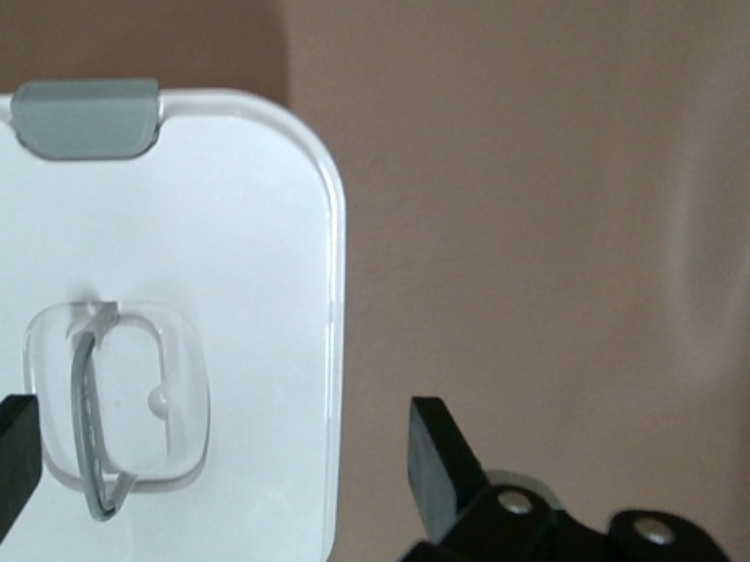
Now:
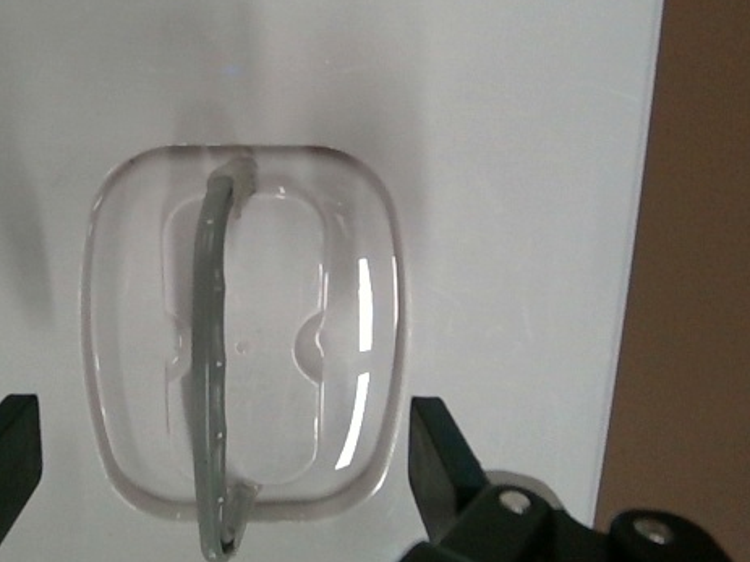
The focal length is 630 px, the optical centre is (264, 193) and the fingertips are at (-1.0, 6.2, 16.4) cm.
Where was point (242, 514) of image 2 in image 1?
[123, 489]
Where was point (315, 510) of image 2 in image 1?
[168, 486]
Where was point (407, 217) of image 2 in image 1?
[204, 336]
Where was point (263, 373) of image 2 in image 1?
[131, 416]
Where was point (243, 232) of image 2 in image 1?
[112, 344]
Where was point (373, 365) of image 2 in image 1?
[195, 410]
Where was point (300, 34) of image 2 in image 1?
[132, 245]
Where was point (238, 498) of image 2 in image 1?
[122, 481]
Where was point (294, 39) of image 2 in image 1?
[129, 248]
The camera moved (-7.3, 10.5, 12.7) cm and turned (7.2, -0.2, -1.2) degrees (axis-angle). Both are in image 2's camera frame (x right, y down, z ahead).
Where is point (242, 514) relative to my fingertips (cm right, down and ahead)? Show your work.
Same point in image 1: (123, 489)
Lens distortion: small
Corrected for the turn = (123, 489) rotated by (-7.2, 0.2, 1.2) degrees = (108, 589)
Shift in x = 108 - 242 = -134 px
Pixels from centre = 108 - 264 = -156 px
Depth = (focal length * move right - pixels from centre * move ahead) / shift = (630 * (-7.3) - (-156) * 12.7) / (-134) = (-4599 - (-1981.2)) / (-134) = -2617.8 / (-134) = 19.5 cm
Right of the camera = (x - centre x) * depth / focal length = (242 - 264) * 19.5 / 630 = -0.7 cm
Down from the camera = (y - centre y) * depth / focal length = (514 - 193) * 19.5 / 630 = 9.9 cm
Offset = (right, down, depth) - fingertips = (-0.7, 9.9, 19.5) - (-1.0, 6.2, 16.4) = (0.3, 3.7, 3.1) cm
Would the fingertips close on that exact spot? no
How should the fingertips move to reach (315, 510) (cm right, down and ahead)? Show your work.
Same point in image 1: (168, 486)
Lens distortion: small
Corrected for the turn = (168, 486) rotated by (-7.2, 0.2, 1.2) degrees = (156, 586)
Shift in x = 156 - 315 = -159 px
Pixels from centre = 156 - 264 = -108 px
Depth = (focal length * move right - pixels from centre * move ahead) / shift = (630 * (-7.3) - (-108) * 12.7) / (-159) = (-4599 - (-1371.6)) / (-159) = -3227.4 / (-159) = 20.3 cm
Right of the camera = (x - centre x) * depth / focal length = (315 - 264) * 20.3 / 630 = 1.6 cm
Down from the camera = (y - centre y) * depth / focal length = (510 - 193) * 20.3 / 630 = 10.2 cm
Offset = (right, down, depth) - fingertips = (1.6, 10.2, 20.3) - (-1.0, 6.2, 16.4) = (2.6, 4.0, 3.9) cm
Would the fingertips close on that exact spot? no
